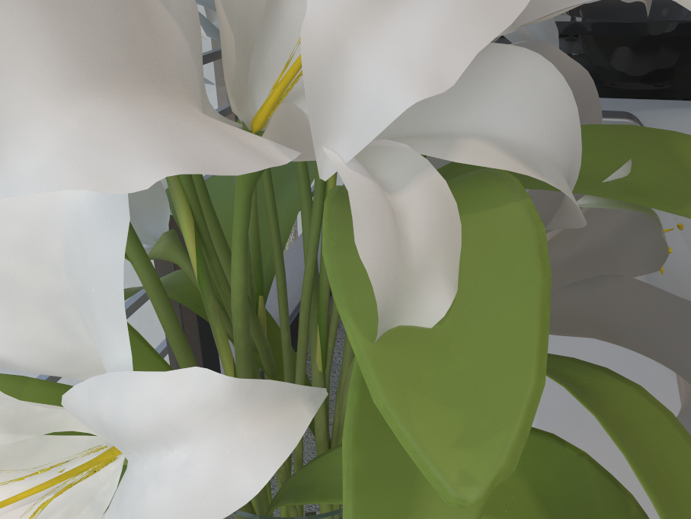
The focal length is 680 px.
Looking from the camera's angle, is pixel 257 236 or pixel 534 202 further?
pixel 257 236

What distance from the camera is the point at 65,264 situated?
7.9 inches

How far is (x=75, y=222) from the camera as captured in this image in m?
0.19

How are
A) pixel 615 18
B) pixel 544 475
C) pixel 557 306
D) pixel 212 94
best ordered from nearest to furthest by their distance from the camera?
pixel 544 475
pixel 557 306
pixel 212 94
pixel 615 18

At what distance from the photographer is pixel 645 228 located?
280mm

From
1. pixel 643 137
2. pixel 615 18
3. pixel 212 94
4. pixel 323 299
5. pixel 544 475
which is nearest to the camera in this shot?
pixel 643 137

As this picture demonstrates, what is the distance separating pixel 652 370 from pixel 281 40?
780 mm

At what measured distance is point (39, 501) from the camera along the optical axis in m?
0.25

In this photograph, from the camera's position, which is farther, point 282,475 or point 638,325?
point 282,475

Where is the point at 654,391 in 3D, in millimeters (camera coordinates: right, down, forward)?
(368, 157, 806)

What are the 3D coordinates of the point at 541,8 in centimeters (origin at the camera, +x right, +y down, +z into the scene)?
(6, -8, 20)

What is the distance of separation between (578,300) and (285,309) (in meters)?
0.16

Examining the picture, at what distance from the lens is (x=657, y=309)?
292 millimetres

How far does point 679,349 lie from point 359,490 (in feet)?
0.56

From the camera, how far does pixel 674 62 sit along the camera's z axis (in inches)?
126

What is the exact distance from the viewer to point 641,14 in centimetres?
314

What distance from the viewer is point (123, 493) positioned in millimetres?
182

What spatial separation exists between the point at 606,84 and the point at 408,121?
11.4 ft

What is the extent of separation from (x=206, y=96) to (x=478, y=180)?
9 cm

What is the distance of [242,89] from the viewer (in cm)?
21

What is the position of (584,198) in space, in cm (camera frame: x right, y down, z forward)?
(9, -2, 25)

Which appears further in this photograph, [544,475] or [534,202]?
[534,202]

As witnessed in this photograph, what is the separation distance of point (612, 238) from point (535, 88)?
0.12m
